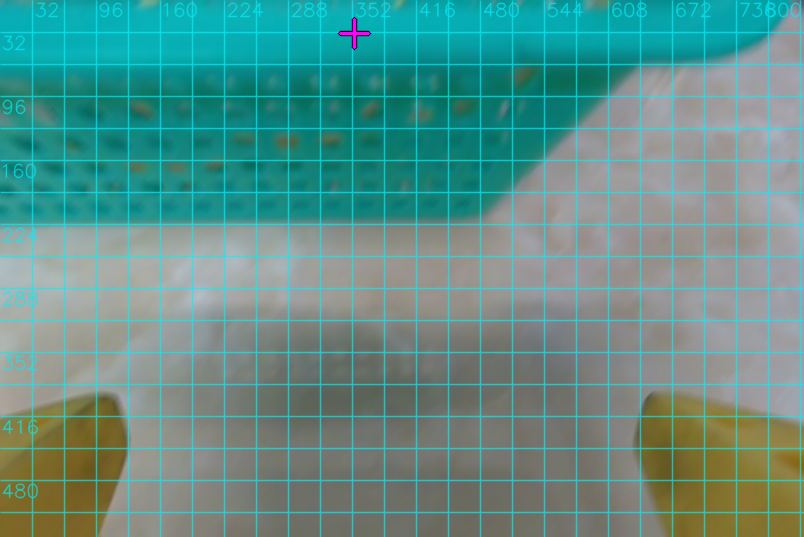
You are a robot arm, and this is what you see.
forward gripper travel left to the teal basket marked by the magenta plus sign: 2.1 cm
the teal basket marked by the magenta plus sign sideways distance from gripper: 0.5 cm left
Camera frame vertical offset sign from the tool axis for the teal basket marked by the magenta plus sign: up
